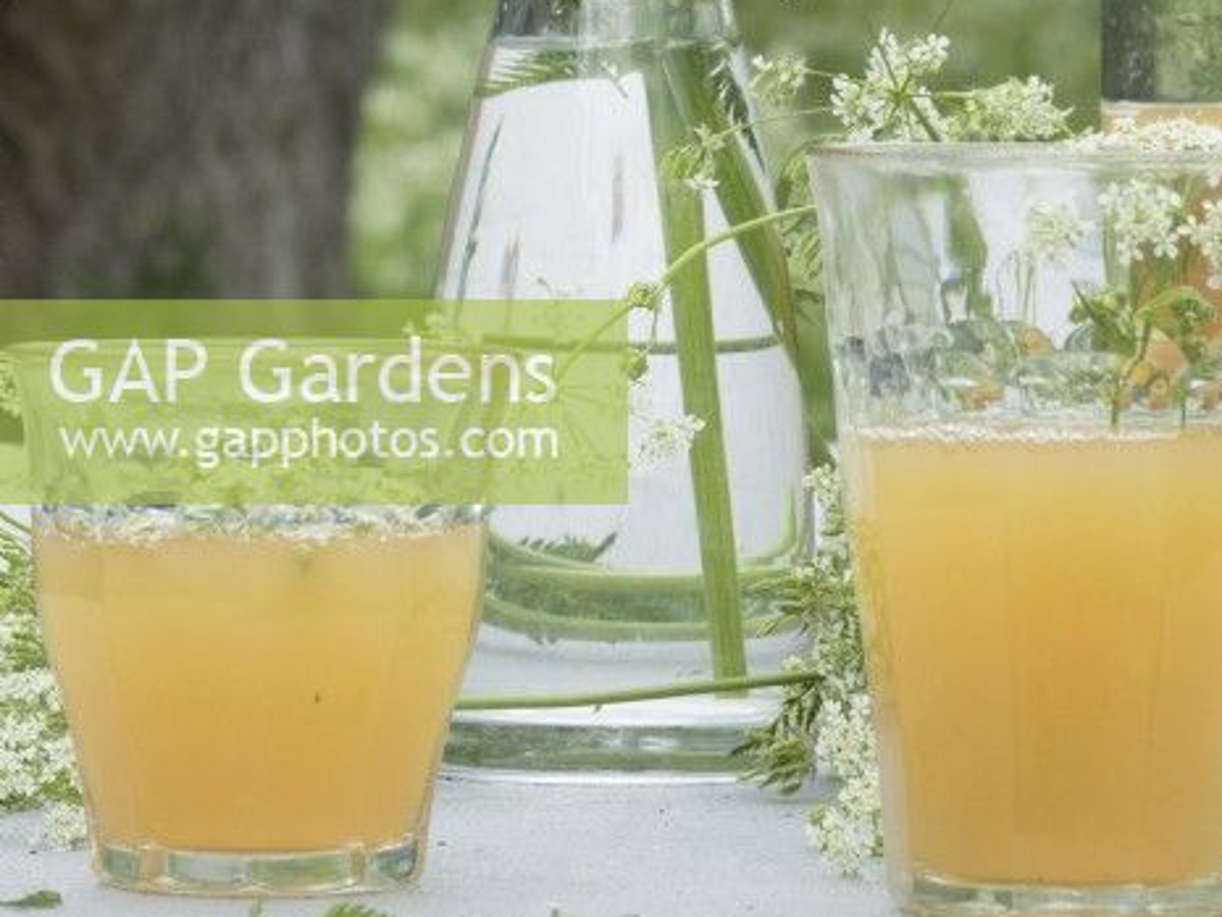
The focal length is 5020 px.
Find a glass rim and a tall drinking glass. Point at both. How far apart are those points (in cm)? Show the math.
Glass rim: at (1065, 156), depth ≈ 81.3 cm
Tall drinking glass: at (1065, 505), depth ≈ 81.7 cm
Difference in the image plane ≈ 5.7 cm
Depth difference = 81.7 − 81.3 = 0.4 cm
Straight-line distance = √(difference in the image plane² + depth difference²) = √(5.7² + 0.4²) = 5.7 cm
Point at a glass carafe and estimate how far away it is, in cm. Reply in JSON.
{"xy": [632, 224], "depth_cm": 94.1}
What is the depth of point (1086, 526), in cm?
81.7
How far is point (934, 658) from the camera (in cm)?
82.5
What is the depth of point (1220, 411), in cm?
82.9
